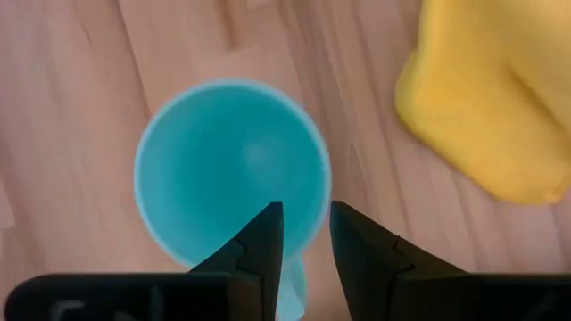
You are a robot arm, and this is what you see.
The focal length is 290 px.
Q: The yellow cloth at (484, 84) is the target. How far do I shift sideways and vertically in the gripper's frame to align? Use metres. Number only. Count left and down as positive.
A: (-0.117, -0.038)
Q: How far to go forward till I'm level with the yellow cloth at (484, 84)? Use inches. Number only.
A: 3.7
